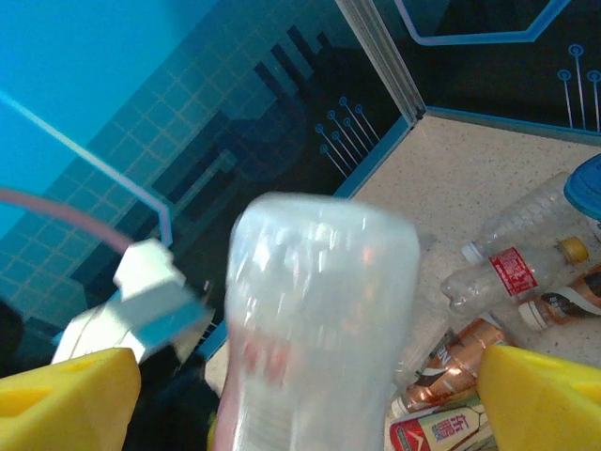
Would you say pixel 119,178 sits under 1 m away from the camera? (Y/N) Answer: Y
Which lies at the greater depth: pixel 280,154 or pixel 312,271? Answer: pixel 280,154
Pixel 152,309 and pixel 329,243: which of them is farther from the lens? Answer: pixel 152,309
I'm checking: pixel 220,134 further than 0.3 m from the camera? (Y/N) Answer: Y
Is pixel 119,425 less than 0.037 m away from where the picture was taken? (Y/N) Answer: N
